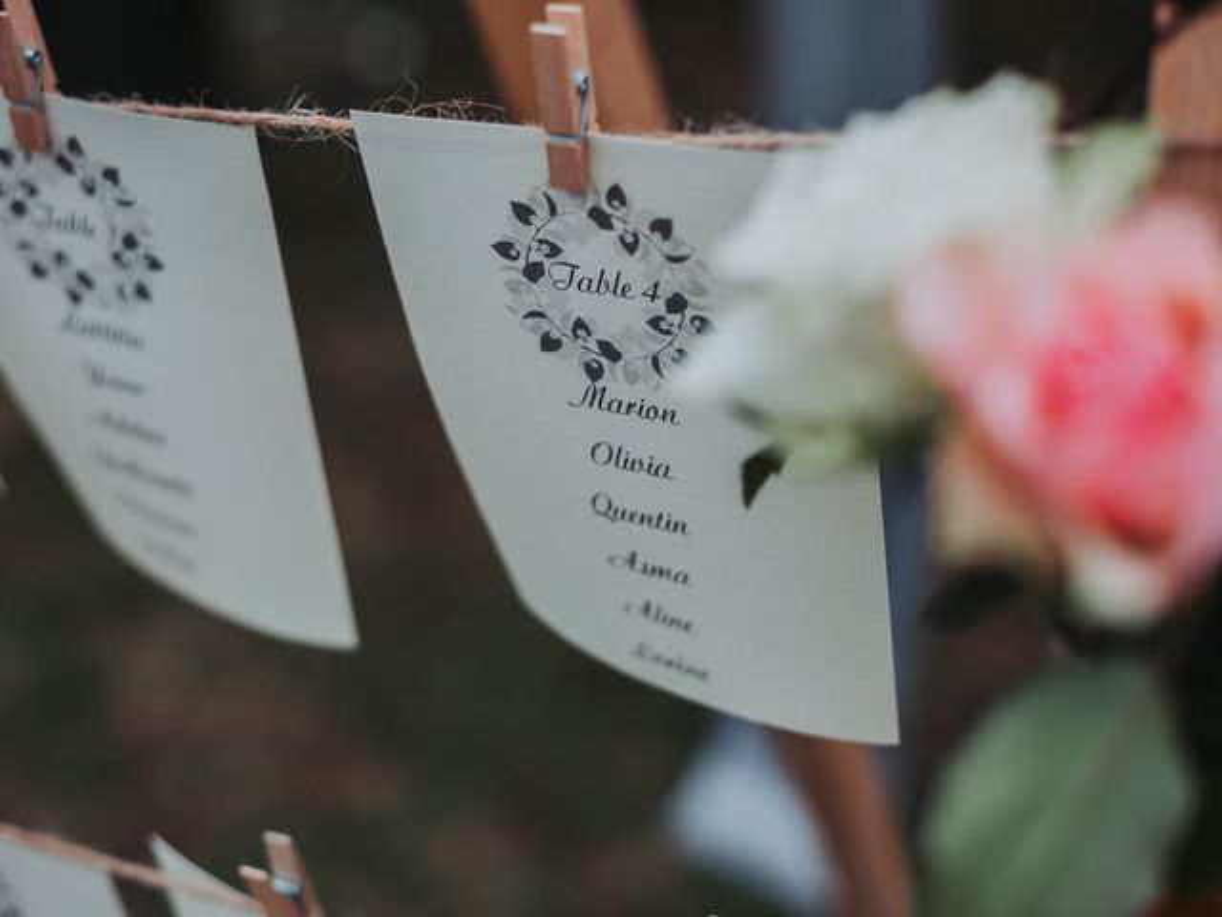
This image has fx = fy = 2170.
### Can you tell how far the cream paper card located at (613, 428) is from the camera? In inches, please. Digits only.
18.4

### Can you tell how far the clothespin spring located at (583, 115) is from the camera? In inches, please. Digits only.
16.9

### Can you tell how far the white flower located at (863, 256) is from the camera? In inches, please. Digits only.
12.7

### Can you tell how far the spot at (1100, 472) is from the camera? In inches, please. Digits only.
12.2

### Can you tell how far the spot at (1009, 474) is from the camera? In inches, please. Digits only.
12.5

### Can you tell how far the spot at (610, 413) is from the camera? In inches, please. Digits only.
18.3

